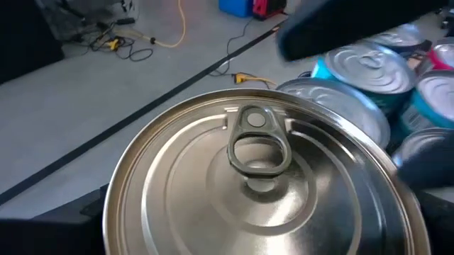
my fingertips and the silver lid @ 364,64, less than 90 mm apart?
=> no
To center the gripper on the can @ 424,137, go left or right? Answer in a sentence.
=> It's right for the can @ 424,137.
Tool tip moves 70 mm along its heading. Still short of the can @ 424,137 afterwards?
=> no
